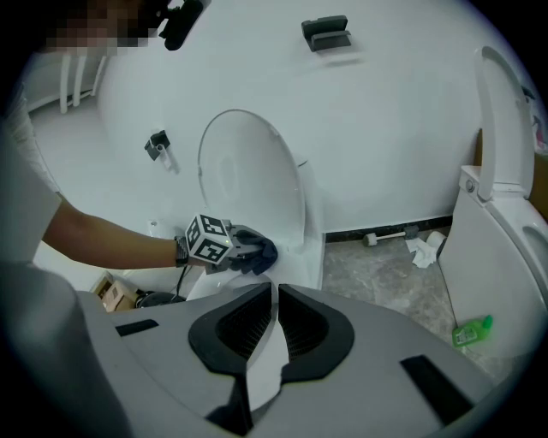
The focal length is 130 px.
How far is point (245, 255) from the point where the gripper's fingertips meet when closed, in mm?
205

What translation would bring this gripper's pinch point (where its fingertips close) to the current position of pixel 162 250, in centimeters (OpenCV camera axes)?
(-21.7, 0.5, 9.6)

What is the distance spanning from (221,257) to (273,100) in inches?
24.60

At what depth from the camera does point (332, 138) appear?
1.567ft

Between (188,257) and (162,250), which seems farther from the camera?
(188,257)

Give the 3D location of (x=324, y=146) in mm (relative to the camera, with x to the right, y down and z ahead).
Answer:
(215, -328, 509)

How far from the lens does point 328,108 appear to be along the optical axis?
16.03 inches

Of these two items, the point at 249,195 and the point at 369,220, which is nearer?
the point at 249,195

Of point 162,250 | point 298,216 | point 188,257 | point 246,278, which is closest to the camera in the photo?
point 162,250

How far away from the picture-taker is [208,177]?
394 millimetres

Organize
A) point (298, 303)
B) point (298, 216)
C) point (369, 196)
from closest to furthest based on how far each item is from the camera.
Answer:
point (298, 303) → point (298, 216) → point (369, 196)

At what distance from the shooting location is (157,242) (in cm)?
20.1

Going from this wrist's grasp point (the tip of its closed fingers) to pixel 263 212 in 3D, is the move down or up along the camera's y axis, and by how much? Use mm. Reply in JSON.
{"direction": "up", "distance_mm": 77}

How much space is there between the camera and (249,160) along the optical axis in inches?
12.99

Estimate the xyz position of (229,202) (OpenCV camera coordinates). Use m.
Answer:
(-0.157, -0.061, 0.412)

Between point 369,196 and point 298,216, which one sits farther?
point 369,196

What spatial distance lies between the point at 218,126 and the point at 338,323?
0.458 meters

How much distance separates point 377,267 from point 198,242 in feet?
2.596

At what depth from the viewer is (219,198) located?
41.8cm

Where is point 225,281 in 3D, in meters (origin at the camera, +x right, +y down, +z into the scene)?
(-0.158, 0.189, 0.367)

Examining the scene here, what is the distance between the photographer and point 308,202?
341mm

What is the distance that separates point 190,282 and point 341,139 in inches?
57.42

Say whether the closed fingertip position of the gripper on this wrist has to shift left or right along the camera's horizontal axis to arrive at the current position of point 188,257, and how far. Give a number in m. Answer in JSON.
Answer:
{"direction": "left", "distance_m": 0.176}

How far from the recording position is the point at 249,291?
0.091 m

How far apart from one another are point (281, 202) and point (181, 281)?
127.2 cm

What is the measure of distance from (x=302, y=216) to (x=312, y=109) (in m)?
0.460

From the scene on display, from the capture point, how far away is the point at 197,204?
925 mm
